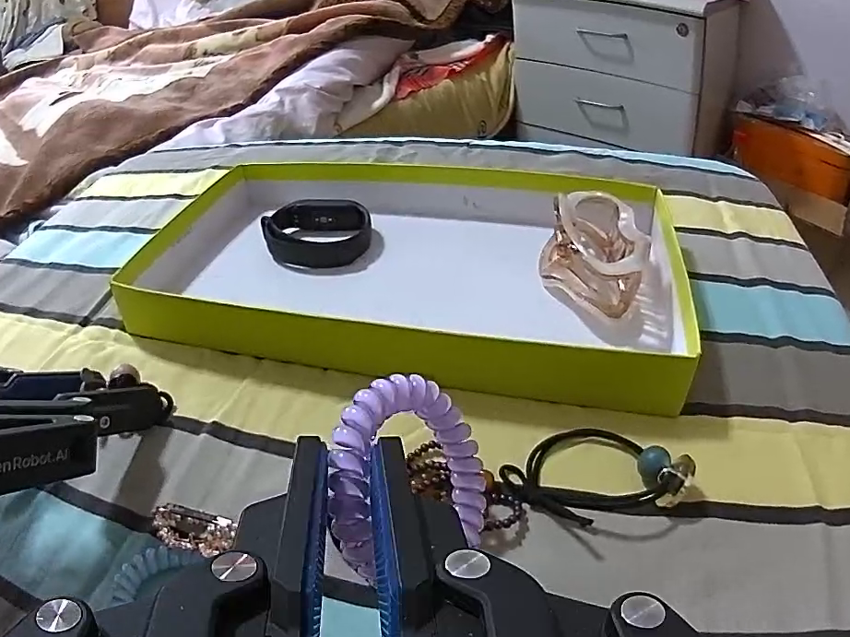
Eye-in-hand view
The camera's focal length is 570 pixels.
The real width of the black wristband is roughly 6.1cm.
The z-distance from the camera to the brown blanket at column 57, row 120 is 85.9cm.
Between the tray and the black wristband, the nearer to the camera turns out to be the tray.
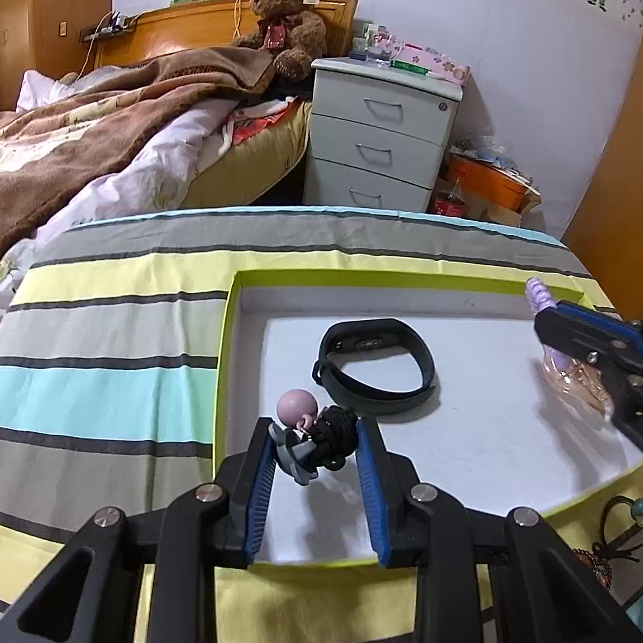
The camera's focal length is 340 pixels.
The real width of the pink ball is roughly 1.5cm.
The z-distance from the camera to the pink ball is 12.2cm.
